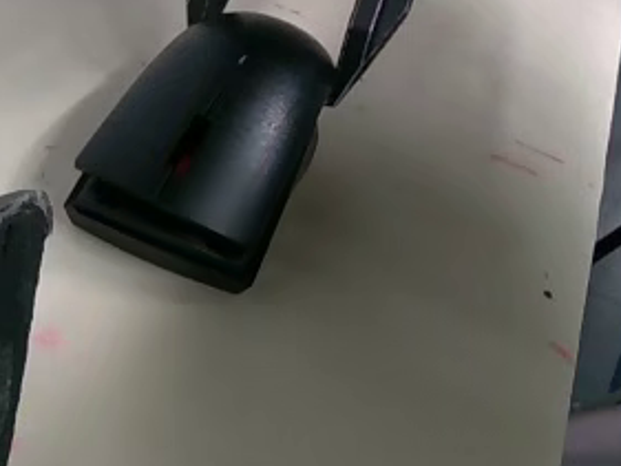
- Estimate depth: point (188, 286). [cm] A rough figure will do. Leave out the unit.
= 23
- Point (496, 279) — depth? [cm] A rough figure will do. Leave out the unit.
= 27
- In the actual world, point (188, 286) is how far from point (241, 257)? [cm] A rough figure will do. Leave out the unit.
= 2
